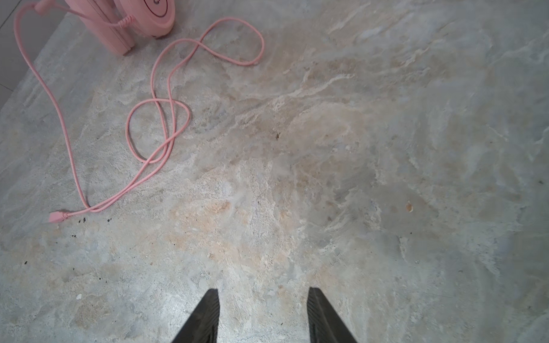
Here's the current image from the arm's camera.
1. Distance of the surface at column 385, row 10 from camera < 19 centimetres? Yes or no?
no
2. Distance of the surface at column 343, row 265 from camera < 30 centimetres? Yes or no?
yes
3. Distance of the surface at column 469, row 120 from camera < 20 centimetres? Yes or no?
no
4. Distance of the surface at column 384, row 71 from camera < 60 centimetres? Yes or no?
yes
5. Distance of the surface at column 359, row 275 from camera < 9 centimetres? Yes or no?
no
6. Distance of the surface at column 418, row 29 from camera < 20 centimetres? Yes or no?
no
